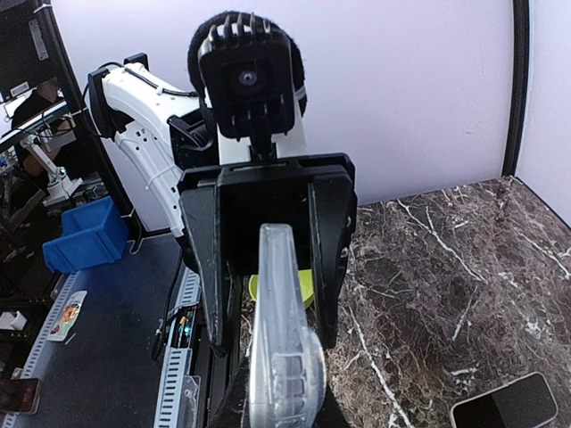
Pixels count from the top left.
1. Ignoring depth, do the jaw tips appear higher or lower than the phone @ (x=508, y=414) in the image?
higher
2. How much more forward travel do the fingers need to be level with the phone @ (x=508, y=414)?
about 2.2 inches
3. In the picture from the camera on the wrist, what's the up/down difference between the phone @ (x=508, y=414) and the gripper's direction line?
9.6 inches down
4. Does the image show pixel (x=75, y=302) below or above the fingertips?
above
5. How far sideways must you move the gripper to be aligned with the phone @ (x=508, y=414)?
11.3 inches right
